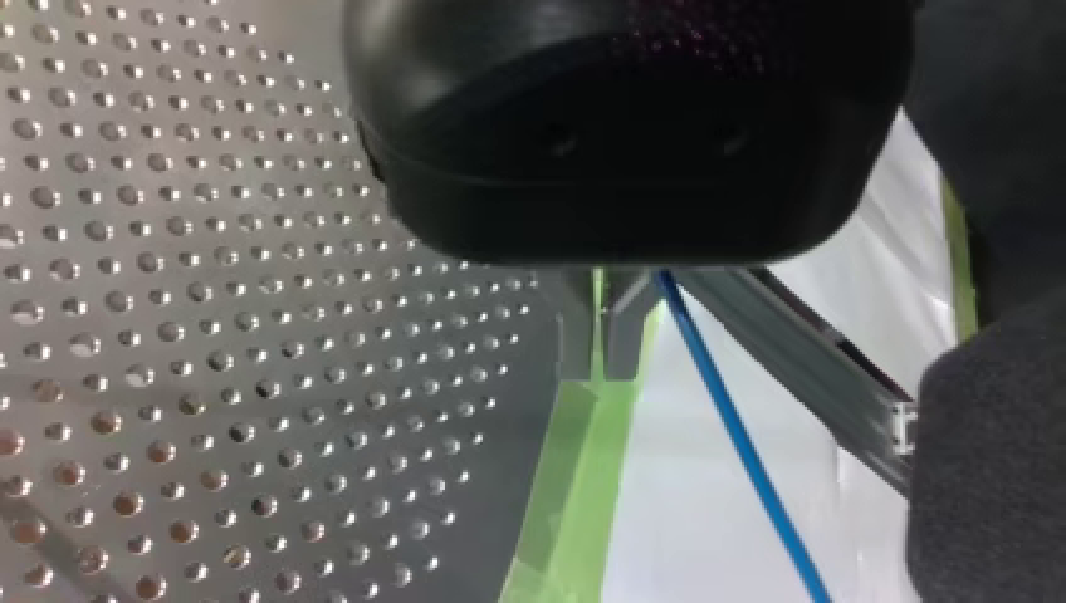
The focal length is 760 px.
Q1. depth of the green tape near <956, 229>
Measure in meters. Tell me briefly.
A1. Estimated at 0.847 meters.

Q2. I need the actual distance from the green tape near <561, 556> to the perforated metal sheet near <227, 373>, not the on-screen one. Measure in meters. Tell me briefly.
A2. Roughly 0.167 meters.

